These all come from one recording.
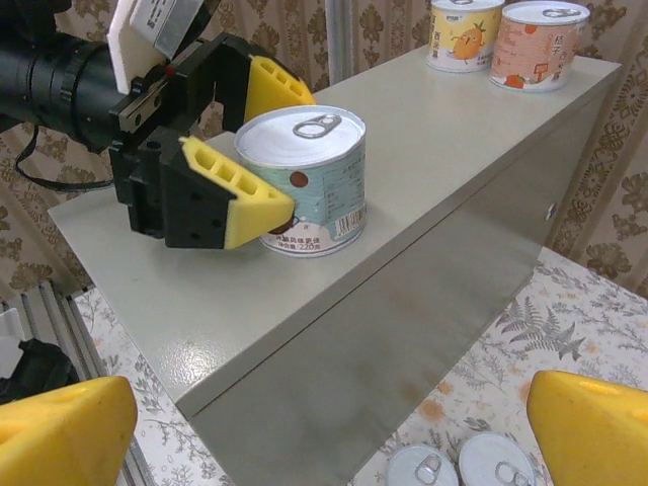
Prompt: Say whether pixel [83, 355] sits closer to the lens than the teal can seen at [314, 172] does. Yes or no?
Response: No

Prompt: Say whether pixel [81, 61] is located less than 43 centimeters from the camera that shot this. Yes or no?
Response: Yes

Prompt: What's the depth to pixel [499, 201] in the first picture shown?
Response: 35.6 centimeters

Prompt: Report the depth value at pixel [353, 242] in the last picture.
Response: 24.5 centimeters

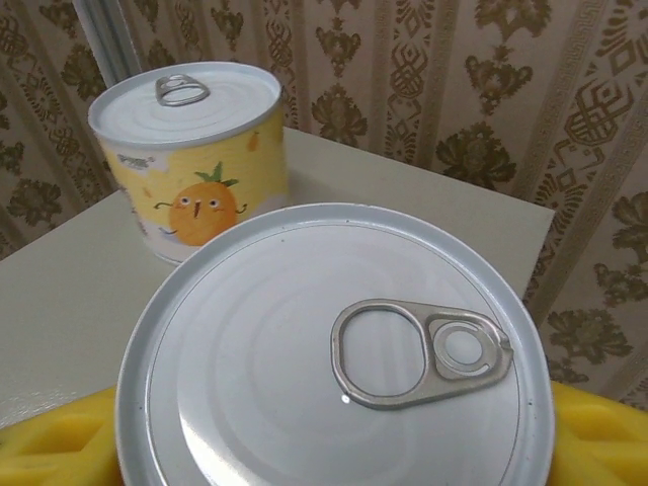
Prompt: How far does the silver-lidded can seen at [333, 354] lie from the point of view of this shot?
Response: 7.2 centimeters

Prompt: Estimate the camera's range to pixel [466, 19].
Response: 27.6 centimeters

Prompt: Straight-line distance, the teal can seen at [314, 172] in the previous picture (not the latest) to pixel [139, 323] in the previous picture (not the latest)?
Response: 12.2 centimeters

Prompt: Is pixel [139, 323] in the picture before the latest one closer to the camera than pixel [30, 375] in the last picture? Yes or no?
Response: No

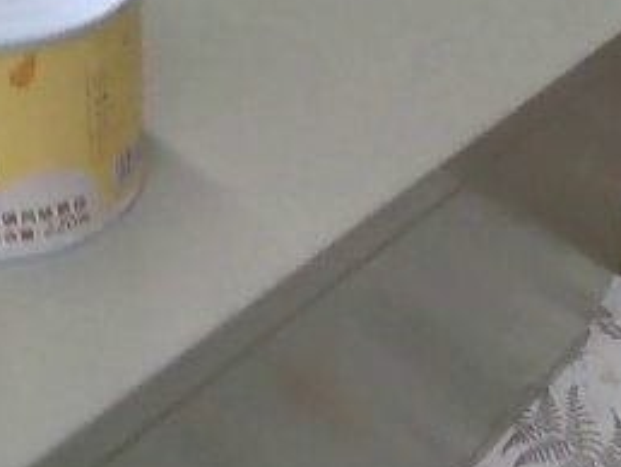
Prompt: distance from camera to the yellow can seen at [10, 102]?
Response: 20.4 centimeters

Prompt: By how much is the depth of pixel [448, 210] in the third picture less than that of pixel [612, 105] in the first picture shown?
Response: 23.5 centimeters

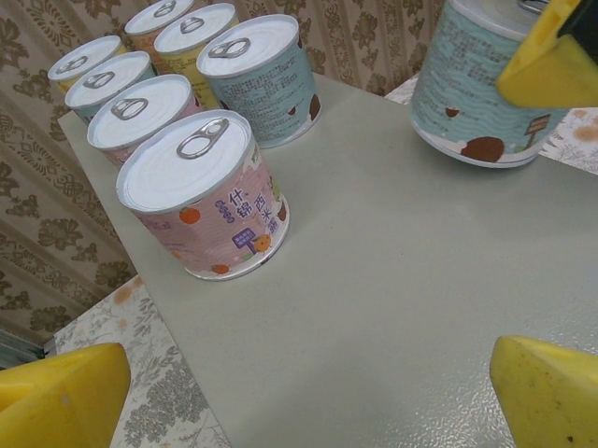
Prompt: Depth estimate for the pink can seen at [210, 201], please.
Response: 16.6 centimeters

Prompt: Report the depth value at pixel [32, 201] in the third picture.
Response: 22.6 centimeters

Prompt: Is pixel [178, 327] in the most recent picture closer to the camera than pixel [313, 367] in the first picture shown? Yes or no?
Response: Yes

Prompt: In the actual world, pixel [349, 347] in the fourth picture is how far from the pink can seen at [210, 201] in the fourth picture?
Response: 9.1 centimeters

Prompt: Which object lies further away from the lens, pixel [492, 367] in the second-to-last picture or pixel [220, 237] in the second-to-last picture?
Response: Pixel [492, 367] in the second-to-last picture

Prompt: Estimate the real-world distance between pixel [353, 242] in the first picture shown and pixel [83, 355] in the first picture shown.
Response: 56.5 centimeters

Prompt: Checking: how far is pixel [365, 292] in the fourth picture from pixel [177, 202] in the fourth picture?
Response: 9.8 centimeters

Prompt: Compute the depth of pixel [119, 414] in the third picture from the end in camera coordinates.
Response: 6.4 centimeters

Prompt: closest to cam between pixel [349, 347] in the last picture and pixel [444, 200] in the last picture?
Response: Pixel [349, 347] in the last picture

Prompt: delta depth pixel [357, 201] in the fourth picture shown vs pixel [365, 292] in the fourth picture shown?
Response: 3.8 centimeters

